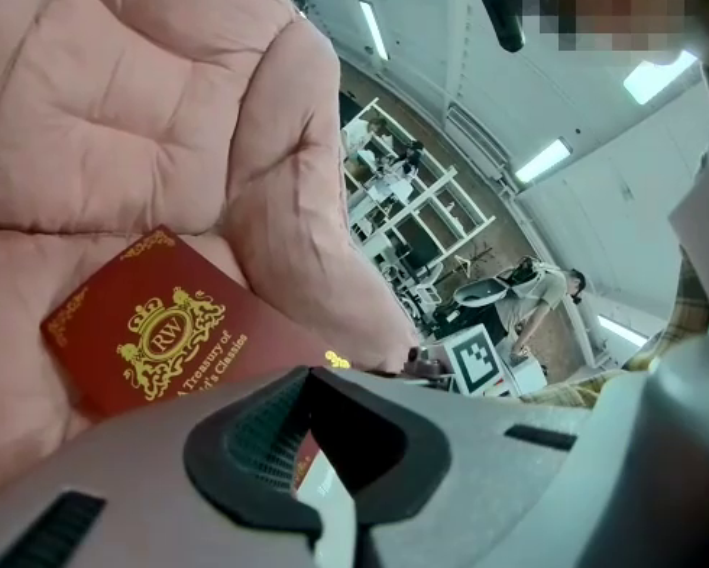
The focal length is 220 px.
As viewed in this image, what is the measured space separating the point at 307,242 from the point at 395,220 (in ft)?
11.972

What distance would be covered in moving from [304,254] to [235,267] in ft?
0.378

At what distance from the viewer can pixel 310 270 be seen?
0.948 ft

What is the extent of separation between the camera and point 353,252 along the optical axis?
1.084 ft

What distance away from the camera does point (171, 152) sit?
0.206 metres

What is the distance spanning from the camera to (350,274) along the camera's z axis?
302 millimetres

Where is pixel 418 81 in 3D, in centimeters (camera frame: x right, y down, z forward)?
(138.3, -364.6, 310.1)

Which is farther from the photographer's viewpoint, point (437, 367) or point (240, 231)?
point (240, 231)

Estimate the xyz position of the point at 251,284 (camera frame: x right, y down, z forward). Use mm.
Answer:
(-158, 3, 311)

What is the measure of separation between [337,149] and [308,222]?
0.588 ft

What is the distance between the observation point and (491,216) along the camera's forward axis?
3.713m

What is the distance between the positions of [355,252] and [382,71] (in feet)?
18.147

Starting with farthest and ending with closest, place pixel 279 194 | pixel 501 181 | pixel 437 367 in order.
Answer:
pixel 501 181 → pixel 279 194 → pixel 437 367

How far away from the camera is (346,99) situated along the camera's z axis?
3.588 metres

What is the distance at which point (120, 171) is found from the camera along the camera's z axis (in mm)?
152

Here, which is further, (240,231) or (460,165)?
(460,165)

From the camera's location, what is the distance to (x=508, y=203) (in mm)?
3576

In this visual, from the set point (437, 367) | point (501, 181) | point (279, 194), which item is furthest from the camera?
point (501, 181)

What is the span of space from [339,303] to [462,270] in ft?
13.141

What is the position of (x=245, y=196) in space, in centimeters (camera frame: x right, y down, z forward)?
(-17.8, -14.6, 31.3)

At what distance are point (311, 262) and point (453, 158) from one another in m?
4.572

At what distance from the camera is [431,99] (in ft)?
10.793

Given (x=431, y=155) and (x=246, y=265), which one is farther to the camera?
(x=431, y=155)
